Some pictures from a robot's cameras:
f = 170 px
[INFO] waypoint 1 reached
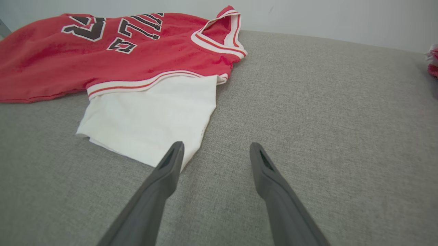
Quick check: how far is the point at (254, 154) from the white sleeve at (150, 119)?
Around 0.113 m

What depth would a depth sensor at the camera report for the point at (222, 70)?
Around 0.195 m

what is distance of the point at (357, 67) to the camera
Around 0.204 m

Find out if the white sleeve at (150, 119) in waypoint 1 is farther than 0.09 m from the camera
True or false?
True

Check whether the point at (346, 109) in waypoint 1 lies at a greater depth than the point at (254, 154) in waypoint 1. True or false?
True

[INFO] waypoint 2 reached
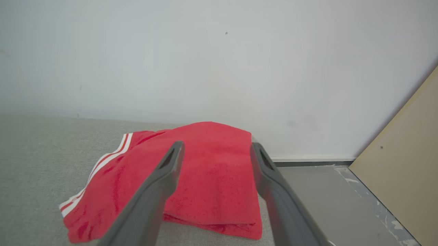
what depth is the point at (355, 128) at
Around 0.741 m

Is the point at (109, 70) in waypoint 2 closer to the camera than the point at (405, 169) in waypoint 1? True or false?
False

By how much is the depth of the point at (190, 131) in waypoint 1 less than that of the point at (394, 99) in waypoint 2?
0.513 m

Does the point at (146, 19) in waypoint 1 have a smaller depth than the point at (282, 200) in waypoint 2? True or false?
False

